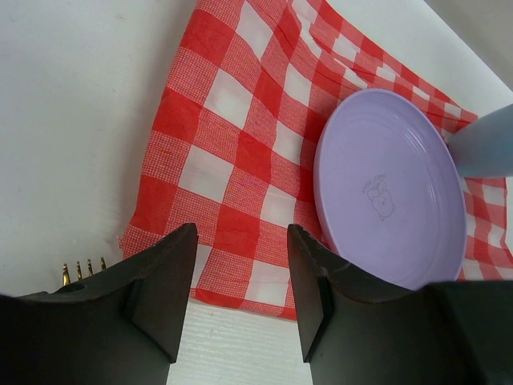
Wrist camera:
* **closest to claw, the cloth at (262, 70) or the lilac plate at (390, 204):** the cloth
